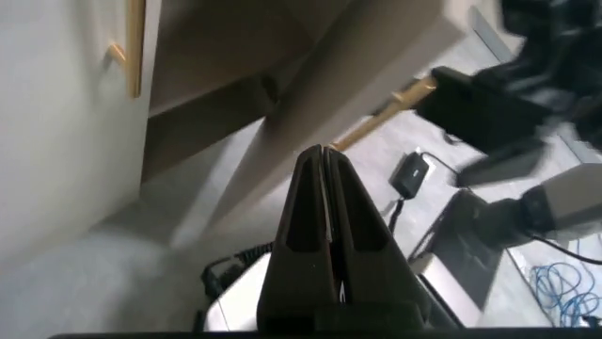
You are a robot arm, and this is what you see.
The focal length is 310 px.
Can you tell me which is farther away, pixel column 527, row 63 or pixel column 159, row 233?
A. pixel column 159, row 233
B. pixel column 527, row 63

A.

Need the camera-distance difference: pixel column 192, row 203 minus pixel column 540, row 118.
A. 39 inches
B. 13 inches
C. 22 inches

C.

Is it pixel column 277, row 203 or pixel column 78, row 268 that's farther from the camera?
A. pixel column 78, row 268
B. pixel column 277, row 203

B.

If you measured straight from pixel column 277, row 203 to pixel column 159, row 233 with a ruler, what would you get?
A. 49 inches
B. 25 inches
C. 13 inches

C.

What's the distance between pixel column 192, row 203 and pixel column 78, row 268?
A. 11 inches
B. 7 inches

A.

Compute the depth of pixel column 486, row 147 in camera coordinates.
A. 3 inches
B. 18 inches
C. 5 inches
D. 10 inches

D.

Distance of pixel column 527, row 63 relative to pixel column 486, row 147?
A. 2 inches
B. 3 inches

B.

